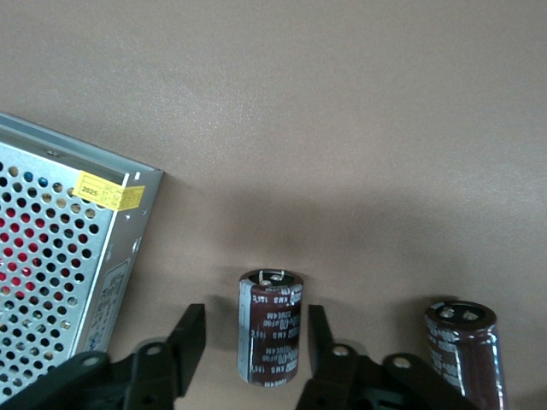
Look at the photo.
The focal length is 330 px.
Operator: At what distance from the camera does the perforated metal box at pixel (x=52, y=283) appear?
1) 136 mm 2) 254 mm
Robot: 1
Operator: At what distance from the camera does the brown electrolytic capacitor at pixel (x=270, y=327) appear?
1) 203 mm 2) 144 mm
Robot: 2
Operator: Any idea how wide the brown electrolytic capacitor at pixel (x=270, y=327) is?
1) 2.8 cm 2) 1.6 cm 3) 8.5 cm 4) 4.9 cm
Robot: 1
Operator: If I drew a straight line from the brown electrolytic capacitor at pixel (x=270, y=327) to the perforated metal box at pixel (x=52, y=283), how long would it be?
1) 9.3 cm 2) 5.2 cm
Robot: 1
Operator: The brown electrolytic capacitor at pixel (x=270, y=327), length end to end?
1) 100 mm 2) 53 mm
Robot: 2
